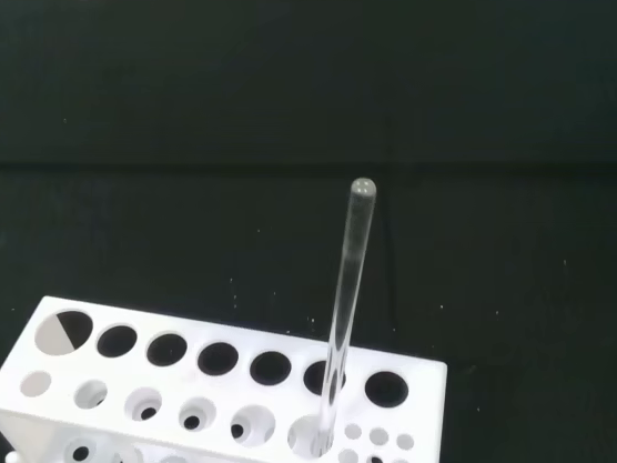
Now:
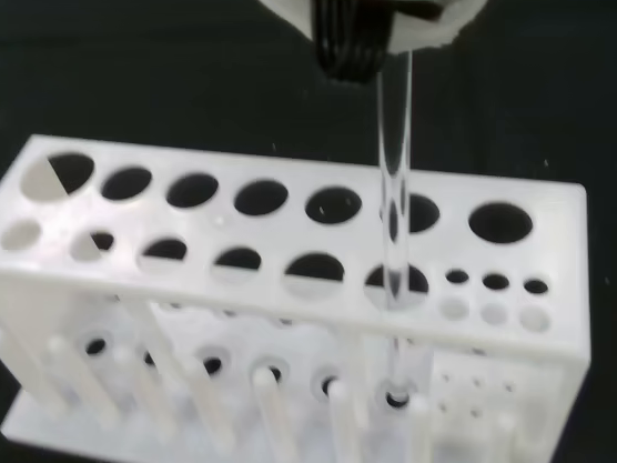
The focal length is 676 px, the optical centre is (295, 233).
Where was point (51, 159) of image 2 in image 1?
[58, 314]
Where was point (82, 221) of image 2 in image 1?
[83, 373]
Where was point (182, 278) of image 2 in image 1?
[156, 425]
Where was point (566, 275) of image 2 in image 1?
[426, 435]
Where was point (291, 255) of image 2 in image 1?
[237, 409]
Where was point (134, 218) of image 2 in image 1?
[122, 372]
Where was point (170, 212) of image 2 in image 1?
[150, 368]
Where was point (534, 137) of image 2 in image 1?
[435, 282]
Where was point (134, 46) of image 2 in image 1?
[118, 175]
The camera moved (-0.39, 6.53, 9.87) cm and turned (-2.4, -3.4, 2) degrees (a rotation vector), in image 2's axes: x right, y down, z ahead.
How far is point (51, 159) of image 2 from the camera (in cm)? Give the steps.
Match in image 1: (58, 314)
Lens distortion: small
With the camera's turn undone = (58, 314) rotated by (2.4, 3.4, -2) degrees = (105, 292)
Disparity in y = 292 - 159 = 133 px
Pixels from centre = 292 - 233 = 59 px
Depth = (focal length * move down - pixels from centre * move ahead) / disparity = (676 * 6.53 - 59 * 9.87) / 133 = (4414.28 - 582.33) / 133 = 3831.95 / 133 = 28.8 cm
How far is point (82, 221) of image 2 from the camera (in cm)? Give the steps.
Match in image 1: (83, 373)
Lens distortion: small
With the camera's turn undone = (83, 373) rotated by (2.4, 3.4, -2) degrees = (132, 348)
Disparity in y = 348 - 221 = 127 px
Pixels from centre = 348 - 233 = 115 px
Depth = (focal length * move down - pixels from centre * move ahead) / disparity = (676 * 6.53 - 115 * 9.87) / 127 = (4414.28 - 1135.05) / 127 = 3279.23 / 127 = 25.8 cm
